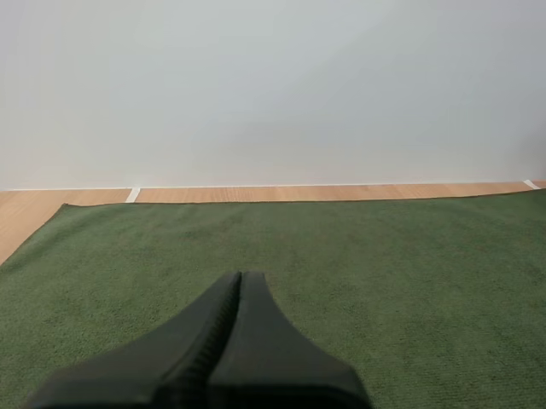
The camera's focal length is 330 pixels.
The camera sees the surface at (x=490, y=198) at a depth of 18.7 inches.
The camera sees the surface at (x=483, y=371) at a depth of 9.5 inches.
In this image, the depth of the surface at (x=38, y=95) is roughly 16.0 inches.
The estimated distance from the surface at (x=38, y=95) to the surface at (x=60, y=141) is 2.3 inches.
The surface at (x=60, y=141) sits 17.2 inches from the camera.
